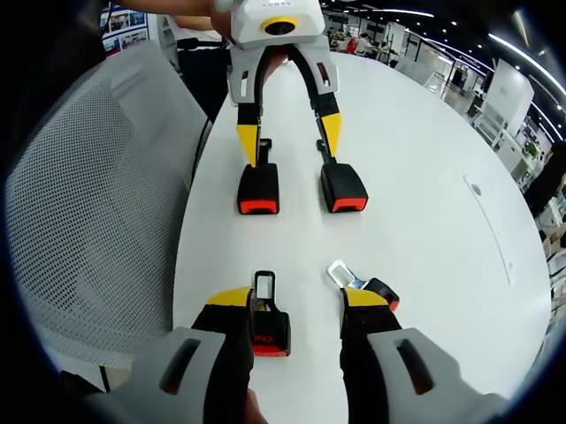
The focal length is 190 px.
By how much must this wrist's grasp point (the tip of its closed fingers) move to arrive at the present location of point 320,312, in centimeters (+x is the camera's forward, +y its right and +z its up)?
(4.6, 2.8, -4.0)

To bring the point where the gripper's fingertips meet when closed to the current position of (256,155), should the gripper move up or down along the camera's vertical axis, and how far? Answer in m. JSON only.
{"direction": "up", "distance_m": 0.122}

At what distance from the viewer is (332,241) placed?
219 millimetres

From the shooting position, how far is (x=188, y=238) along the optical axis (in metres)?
0.21

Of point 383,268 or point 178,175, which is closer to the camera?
point 383,268

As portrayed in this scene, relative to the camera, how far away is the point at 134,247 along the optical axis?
15.4 cm

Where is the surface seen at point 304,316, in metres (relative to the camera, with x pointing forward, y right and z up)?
(0.168, 0.016, -0.104)

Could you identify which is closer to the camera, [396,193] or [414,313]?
[414,313]

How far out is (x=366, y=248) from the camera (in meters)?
0.21

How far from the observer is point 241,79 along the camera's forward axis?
5.53 inches

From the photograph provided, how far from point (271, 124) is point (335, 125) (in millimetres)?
224

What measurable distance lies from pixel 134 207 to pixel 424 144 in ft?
2.00

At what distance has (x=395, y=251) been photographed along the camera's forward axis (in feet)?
0.70

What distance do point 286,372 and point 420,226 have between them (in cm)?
26.7

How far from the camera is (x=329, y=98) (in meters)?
0.16

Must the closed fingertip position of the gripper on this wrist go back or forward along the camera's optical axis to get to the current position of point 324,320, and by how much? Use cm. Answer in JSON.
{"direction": "forward", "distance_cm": 4.1}

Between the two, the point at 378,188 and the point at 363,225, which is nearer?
the point at 363,225

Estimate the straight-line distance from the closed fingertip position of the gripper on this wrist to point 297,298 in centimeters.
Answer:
5.9

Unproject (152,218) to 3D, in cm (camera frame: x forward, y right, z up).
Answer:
(19.2, -17.3, -0.7)

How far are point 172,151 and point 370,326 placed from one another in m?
0.32

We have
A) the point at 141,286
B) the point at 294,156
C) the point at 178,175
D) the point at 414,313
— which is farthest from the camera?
the point at 294,156

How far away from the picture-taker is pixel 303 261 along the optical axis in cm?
20.3

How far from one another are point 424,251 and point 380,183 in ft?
0.43

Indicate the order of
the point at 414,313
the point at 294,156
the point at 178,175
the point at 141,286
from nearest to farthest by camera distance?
the point at 141,286 → the point at 414,313 → the point at 178,175 → the point at 294,156

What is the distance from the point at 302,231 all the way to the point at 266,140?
177 millimetres

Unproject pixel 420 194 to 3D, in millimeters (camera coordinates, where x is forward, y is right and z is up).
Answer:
(278, 236, 33)

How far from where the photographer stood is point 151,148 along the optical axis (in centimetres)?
20.1
